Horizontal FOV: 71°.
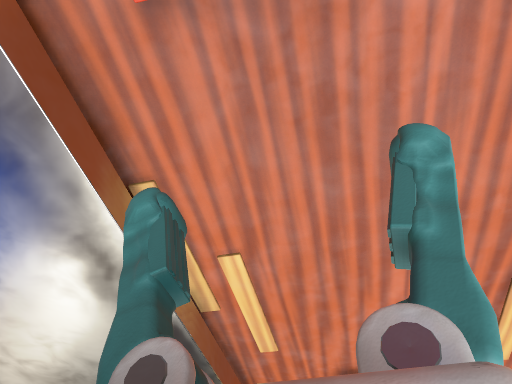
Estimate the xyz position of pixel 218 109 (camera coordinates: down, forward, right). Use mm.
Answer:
(-89, 383, -40)

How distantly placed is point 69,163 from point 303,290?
15.34 inches

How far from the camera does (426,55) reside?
34.0cm

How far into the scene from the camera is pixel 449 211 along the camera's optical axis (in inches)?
3.20

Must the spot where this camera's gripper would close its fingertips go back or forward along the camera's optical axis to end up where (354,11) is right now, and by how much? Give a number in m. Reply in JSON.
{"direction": "forward", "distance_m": 0.196}

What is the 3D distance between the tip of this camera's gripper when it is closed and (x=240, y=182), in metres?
0.32

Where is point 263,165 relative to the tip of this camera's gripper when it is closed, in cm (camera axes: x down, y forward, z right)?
(-2.8, 30.3, 0.1)

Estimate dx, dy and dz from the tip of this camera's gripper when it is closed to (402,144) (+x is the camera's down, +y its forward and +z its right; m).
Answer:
(-0.010, -0.023, 0.033)

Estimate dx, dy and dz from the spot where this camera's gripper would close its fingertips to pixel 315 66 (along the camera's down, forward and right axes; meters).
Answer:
(-0.120, 0.228, 0.051)

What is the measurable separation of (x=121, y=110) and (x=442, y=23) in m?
0.33

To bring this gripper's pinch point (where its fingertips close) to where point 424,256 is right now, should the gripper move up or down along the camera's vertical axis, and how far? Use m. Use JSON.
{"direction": "down", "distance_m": 0.017}

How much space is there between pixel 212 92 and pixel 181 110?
0.04m

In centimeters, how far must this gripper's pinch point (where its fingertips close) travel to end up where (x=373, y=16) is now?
27.0

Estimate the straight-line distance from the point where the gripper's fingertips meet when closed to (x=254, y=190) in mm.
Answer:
327

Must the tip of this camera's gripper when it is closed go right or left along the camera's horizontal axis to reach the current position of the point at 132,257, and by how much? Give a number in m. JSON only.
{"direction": "left", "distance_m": 0.044}

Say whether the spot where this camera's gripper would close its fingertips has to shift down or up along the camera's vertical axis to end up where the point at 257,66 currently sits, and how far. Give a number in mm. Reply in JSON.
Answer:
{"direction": "up", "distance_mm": 121}

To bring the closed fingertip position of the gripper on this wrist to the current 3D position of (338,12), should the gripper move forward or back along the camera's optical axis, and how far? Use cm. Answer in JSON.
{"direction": "forward", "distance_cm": 19.7}

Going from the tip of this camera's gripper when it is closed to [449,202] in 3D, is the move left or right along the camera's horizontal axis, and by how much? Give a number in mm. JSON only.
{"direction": "right", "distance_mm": 38}

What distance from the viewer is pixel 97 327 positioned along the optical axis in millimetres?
536

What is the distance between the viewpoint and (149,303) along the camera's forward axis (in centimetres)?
8.9
